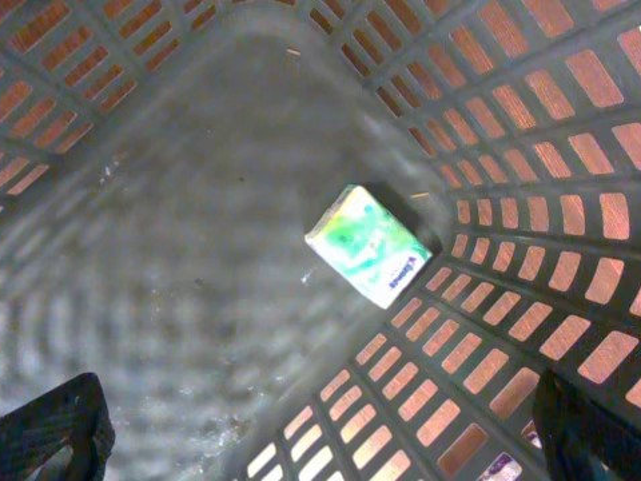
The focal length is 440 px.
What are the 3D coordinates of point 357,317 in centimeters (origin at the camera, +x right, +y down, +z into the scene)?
(2.6, 5.5, 31.3)

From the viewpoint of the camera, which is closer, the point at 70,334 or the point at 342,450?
the point at 342,450

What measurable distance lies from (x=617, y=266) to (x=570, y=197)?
0.135 ft

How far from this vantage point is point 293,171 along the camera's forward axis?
0.998ft

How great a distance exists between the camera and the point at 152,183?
28.8 centimetres

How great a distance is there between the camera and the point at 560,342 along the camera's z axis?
199 millimetres

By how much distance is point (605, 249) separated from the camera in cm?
20.4

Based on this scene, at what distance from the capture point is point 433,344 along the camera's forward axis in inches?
10.17

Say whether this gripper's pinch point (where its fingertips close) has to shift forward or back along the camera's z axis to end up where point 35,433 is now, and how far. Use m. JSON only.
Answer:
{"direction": "back", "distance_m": 0.019}

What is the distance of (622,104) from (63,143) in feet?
0.939

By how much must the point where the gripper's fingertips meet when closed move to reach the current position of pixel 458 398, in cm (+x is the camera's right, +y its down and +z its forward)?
(6.9, 4.5, 12.1)

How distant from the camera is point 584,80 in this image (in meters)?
0.168

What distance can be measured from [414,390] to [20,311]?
25.3 cm

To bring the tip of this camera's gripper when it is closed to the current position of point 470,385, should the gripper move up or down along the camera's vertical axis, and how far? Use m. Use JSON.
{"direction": "down", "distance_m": 0.039}

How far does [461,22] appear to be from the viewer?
0.193 metres

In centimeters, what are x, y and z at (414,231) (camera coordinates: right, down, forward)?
(7.0, -0.6, 32.1)

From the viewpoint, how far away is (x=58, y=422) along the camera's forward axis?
0.081m

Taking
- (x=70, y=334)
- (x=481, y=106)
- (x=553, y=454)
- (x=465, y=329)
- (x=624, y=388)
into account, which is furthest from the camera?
(x=70, y=334)

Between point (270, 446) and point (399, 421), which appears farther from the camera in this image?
point (270, 446)

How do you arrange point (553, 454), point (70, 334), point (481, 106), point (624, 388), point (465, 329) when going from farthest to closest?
point (70, 334) → point (465, 329) → point (481, 106) → point (624, 388) → point (553, 454)

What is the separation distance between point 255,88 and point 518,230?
19.2cm

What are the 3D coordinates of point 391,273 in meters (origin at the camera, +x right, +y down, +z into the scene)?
(0.048, 0.022, 0.294)

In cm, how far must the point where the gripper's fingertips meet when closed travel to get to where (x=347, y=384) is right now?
20.1

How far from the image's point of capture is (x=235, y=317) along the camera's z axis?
30.6 centimetres

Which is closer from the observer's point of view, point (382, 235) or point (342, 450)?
point (342, 450)

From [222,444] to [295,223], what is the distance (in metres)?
0.167

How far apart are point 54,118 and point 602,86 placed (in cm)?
26.1
